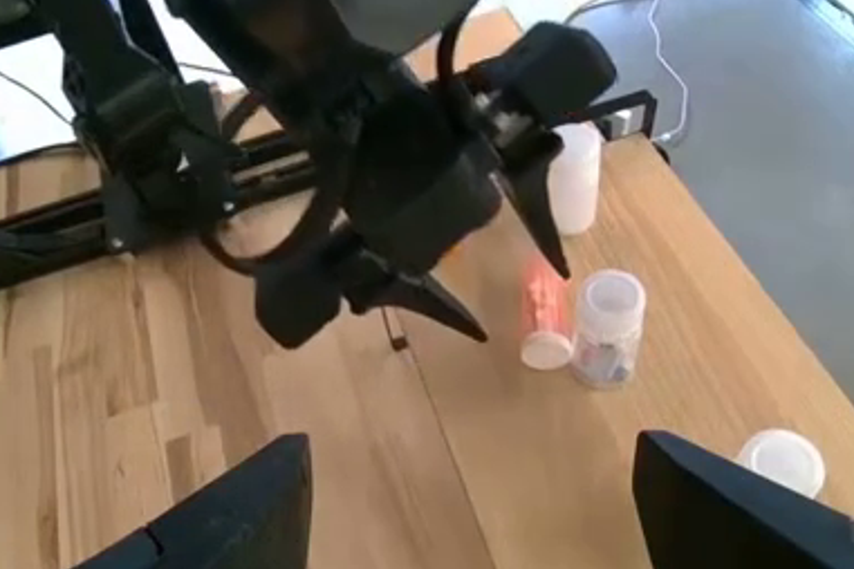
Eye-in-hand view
Horizontal move in the image needed to bring the white cap at (783, 458) to the white bottle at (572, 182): left.
the on-screen vertical direction for getting the white cap at (783, 458) to the white bottle is up
